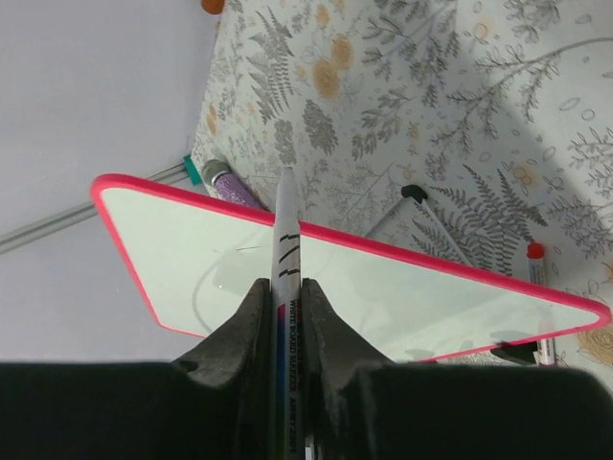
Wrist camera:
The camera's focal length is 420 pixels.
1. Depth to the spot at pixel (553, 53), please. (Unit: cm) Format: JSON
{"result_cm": 23.2}
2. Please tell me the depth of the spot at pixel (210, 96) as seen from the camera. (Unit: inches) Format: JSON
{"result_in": 27.1}
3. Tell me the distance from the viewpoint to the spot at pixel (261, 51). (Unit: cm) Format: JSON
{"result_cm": 49.1}
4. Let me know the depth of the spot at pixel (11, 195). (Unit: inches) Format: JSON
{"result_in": 28.0}
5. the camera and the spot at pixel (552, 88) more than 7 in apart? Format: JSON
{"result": true}
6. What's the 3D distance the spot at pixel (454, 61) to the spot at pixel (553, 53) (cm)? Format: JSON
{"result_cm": 6.6}
